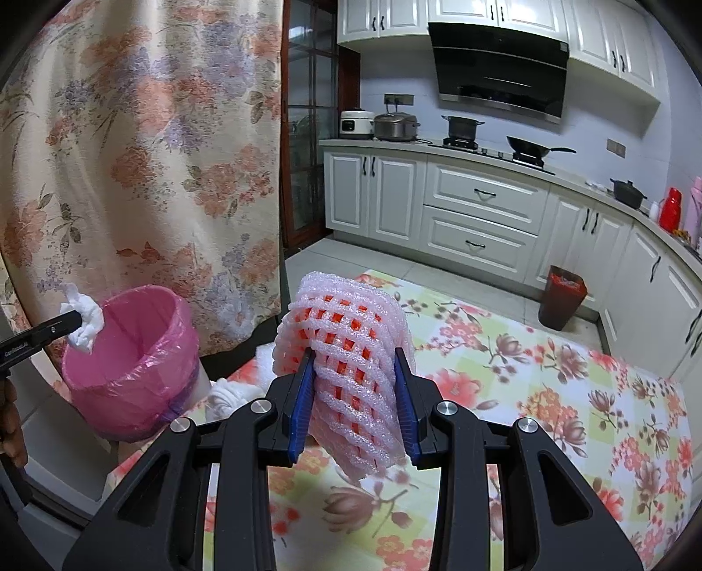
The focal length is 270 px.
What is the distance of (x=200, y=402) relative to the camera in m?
0.285

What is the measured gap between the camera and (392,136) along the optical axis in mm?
1557

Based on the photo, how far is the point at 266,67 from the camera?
0.426 metres

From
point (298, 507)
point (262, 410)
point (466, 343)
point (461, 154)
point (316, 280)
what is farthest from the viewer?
point (461, 154)

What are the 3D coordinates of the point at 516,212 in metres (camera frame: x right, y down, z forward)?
(0.917, -0.434, 1.271)

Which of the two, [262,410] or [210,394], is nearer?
[262,410]

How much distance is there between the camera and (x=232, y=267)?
0.570 metres

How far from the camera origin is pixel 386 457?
101 mm

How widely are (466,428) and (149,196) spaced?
1.586 ft

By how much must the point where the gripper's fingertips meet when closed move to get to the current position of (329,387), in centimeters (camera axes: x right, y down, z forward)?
(-1.0, 0.1, -2.8)

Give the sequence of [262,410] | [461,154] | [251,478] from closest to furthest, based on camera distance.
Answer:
[251,478]
[262,410]
[461,154]

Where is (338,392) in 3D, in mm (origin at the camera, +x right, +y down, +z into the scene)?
(-5, 39, 99)

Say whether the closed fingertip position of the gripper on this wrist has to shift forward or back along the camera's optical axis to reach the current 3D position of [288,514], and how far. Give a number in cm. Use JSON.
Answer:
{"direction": "forward", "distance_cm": 5.6}

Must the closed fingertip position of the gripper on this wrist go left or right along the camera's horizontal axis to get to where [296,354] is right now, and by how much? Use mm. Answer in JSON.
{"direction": "left", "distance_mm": 27}

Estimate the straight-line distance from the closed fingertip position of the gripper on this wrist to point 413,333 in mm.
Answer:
285

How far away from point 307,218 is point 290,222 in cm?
23.1

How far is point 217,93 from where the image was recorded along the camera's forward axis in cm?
37.0

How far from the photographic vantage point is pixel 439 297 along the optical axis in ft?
1.562

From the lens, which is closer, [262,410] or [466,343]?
[262,410]

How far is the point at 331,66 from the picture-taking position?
1.637m

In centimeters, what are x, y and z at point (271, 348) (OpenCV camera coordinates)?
(-8.3, 6.0, 26.6)

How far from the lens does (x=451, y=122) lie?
4.577ft

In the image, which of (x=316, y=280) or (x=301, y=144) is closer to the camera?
(x=316, y=280)

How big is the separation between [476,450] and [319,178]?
7.273 feet

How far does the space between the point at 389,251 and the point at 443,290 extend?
0.528 meters

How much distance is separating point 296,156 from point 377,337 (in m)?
2.029

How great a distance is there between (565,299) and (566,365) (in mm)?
1129
